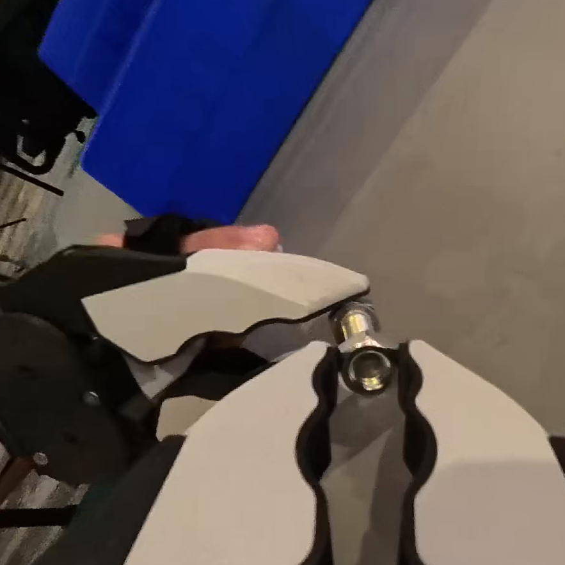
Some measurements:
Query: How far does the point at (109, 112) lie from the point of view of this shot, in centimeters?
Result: approximately 31.2 centimeters
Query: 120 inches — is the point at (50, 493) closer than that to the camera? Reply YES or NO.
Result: YES
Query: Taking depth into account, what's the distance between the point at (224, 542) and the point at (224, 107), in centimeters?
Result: approximately 30.2 centimeters
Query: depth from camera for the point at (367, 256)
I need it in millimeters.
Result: approximately 274 millimeters
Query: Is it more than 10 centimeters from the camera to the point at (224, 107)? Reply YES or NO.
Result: YES
